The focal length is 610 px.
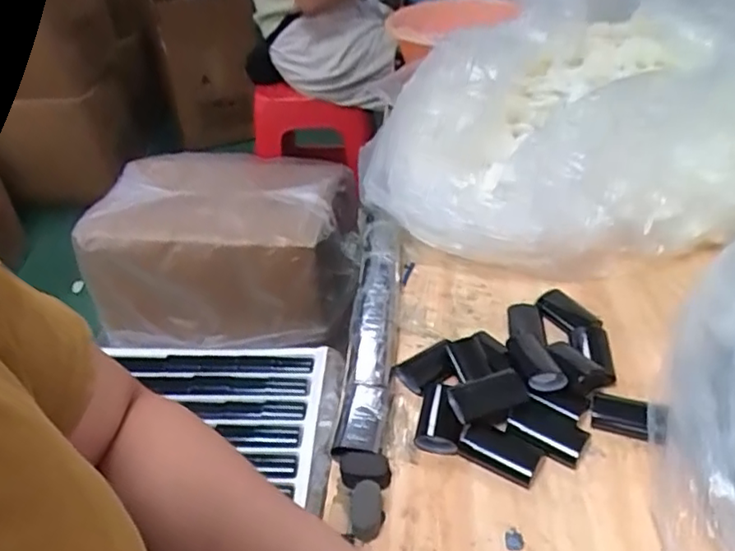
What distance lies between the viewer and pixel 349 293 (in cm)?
132.5

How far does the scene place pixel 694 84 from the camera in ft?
2.09

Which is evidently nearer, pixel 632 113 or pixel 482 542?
pixel 482 542

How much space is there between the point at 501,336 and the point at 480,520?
0.668 ft

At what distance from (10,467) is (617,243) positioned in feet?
1.99

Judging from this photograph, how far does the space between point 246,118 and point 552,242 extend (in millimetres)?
2072

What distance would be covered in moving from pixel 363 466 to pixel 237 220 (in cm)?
94.1

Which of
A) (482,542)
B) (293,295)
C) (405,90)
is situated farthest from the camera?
(293,295)

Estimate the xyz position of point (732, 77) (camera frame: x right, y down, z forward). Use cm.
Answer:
(37.7, -20.4, 62.8)

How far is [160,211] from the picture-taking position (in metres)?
1.39

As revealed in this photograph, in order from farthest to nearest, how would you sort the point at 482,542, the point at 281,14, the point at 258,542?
the point at 281,14, the point at 482,542, the point at 258,542

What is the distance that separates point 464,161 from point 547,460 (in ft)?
1.39

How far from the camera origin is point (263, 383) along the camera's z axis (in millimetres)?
912

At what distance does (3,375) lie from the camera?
0.23 meters

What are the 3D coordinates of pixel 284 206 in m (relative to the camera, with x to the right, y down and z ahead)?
(-0.186, -0.155, 1.352)

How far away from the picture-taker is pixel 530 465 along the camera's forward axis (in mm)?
457

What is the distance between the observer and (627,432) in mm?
483

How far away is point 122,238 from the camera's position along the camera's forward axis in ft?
4.43

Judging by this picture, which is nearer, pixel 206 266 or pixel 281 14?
pixel 206 266

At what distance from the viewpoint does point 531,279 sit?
2.179ft

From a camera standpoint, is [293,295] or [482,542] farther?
[293,295]

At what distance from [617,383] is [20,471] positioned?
461mm

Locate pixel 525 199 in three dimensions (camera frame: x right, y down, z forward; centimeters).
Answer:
(15.8, -7.6, 60.6)
